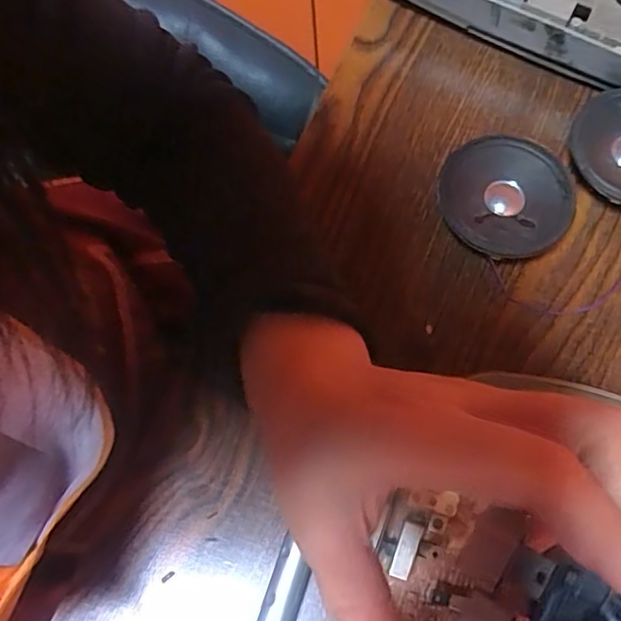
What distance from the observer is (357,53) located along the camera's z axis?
1.179 ft

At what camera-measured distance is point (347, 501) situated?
0.15 meters

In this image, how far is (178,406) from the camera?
0.990 feet

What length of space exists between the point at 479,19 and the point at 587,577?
32.2 centimetres

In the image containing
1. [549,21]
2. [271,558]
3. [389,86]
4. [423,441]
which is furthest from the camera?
[389,86]

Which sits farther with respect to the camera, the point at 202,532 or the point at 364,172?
the point at 364,172

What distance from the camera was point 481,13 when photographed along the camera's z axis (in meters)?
0.33

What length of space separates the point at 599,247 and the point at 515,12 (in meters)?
0.14

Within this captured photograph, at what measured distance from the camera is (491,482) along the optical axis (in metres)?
0.12

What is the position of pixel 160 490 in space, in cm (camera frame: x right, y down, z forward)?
(-7.2, 8.9, 28.1)

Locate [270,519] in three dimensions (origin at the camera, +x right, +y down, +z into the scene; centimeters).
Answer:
(-1.8, 10.2, 27.1)

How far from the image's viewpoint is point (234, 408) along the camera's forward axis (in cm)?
29.0

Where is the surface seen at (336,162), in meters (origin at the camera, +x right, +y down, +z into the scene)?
(0.018, -0.086, 0.336)

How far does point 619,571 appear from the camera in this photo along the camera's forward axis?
9.9 centimetres

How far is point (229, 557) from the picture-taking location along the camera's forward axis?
26.7cm

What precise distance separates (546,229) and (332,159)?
13.2 centimetres

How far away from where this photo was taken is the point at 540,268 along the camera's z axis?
0.30 metres

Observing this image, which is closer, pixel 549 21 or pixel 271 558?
pixel 271 558

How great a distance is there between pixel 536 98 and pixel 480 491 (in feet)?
0.97

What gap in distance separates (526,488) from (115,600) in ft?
0.75

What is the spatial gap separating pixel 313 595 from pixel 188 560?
62mm

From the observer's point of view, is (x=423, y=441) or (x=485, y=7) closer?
(x=423, y=441)

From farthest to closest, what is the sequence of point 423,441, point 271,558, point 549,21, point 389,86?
point 389,86 → point 549,21 → point 271,558 → point 423,441
